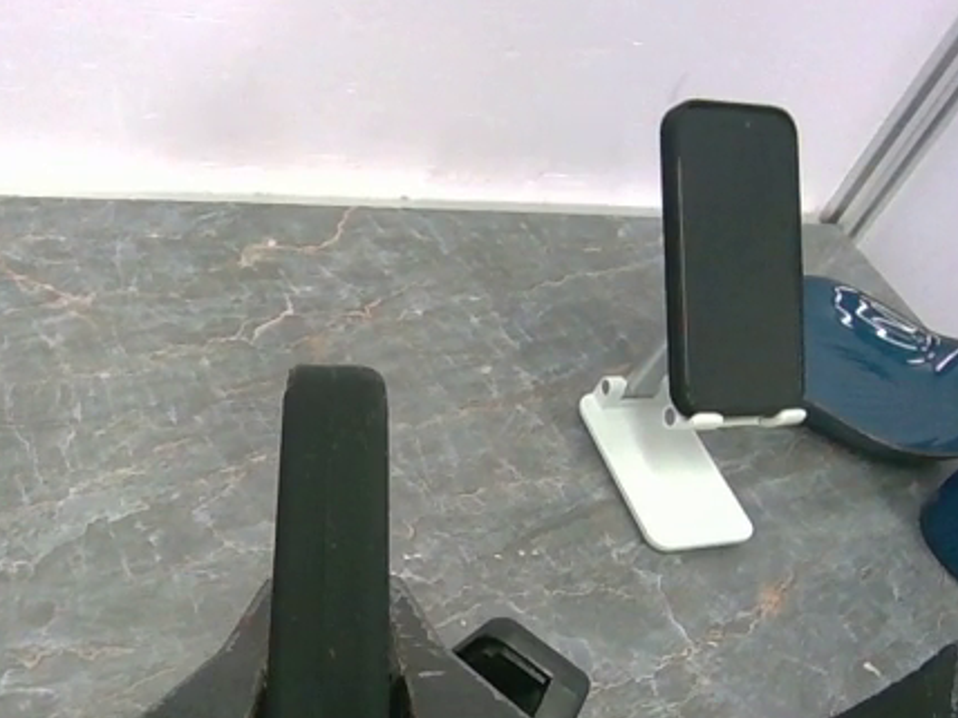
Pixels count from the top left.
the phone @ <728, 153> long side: 147 millimeters
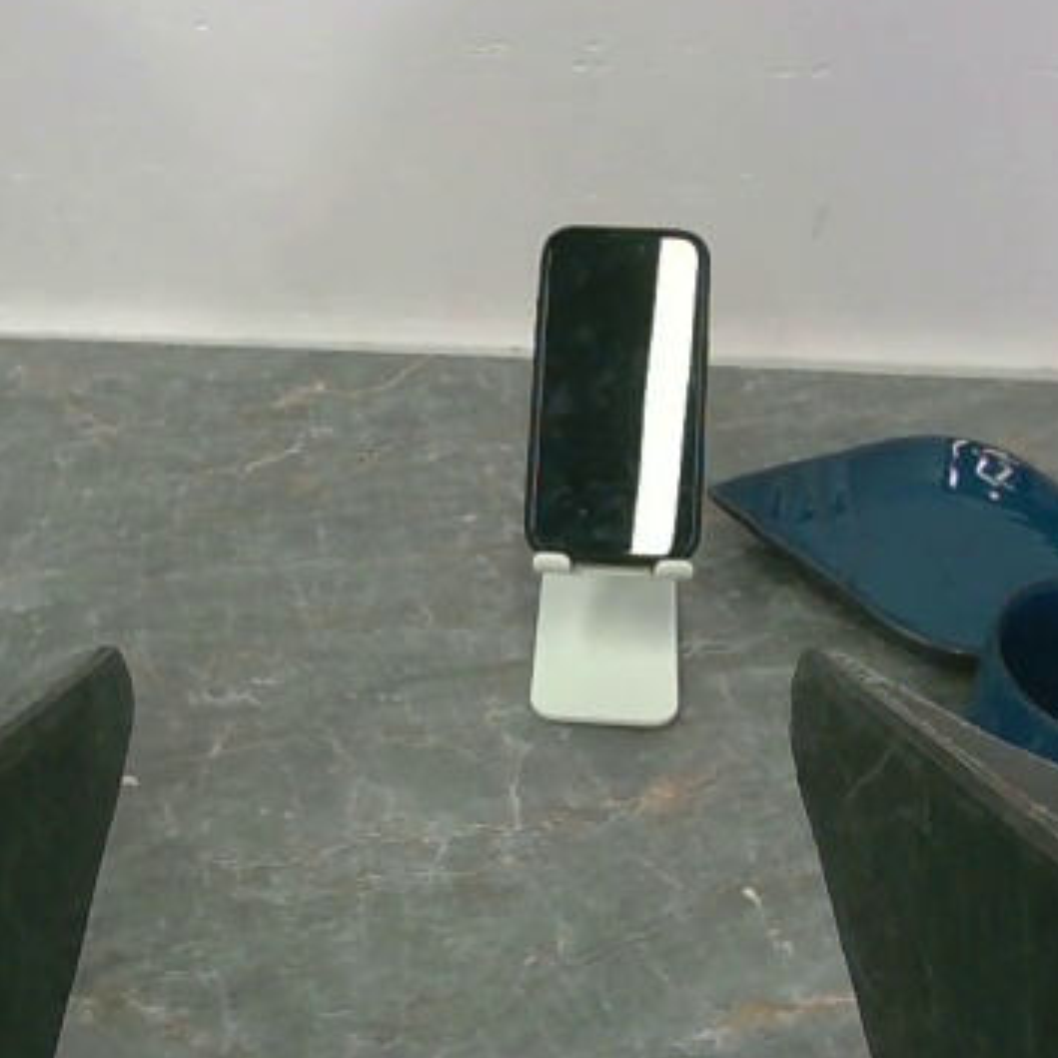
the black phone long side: 148 millimeters
